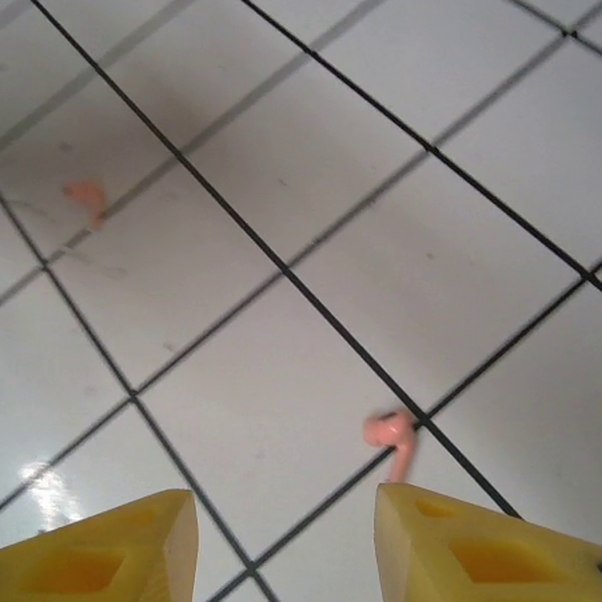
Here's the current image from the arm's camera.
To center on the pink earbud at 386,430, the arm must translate right.
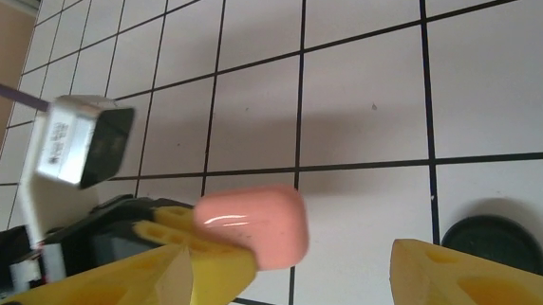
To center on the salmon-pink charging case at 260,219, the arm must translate left.
